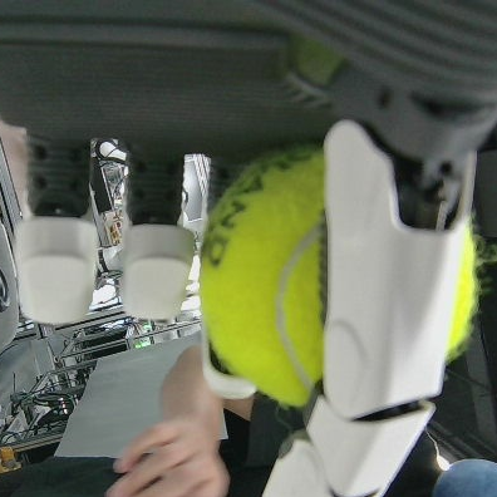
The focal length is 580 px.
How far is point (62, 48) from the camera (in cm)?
7.9
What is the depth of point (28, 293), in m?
0.149
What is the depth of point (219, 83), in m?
0.087
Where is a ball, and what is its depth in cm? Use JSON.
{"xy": [261, 276], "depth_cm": 11.2}
